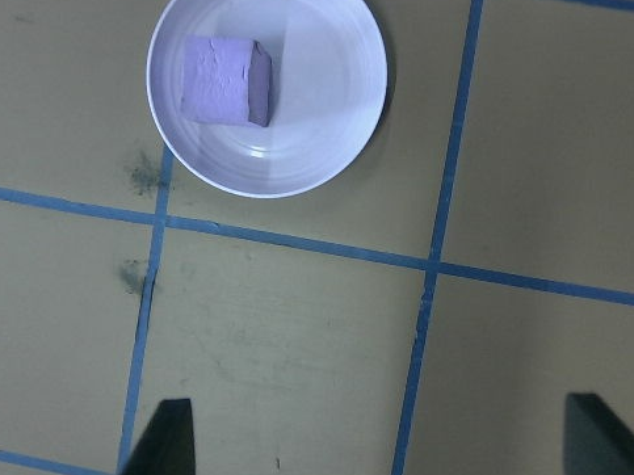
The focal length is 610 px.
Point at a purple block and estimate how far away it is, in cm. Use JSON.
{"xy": [225, 68], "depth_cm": 46.0}
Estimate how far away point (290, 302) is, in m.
0.527
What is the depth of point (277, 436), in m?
0.531
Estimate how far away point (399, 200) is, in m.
0.517
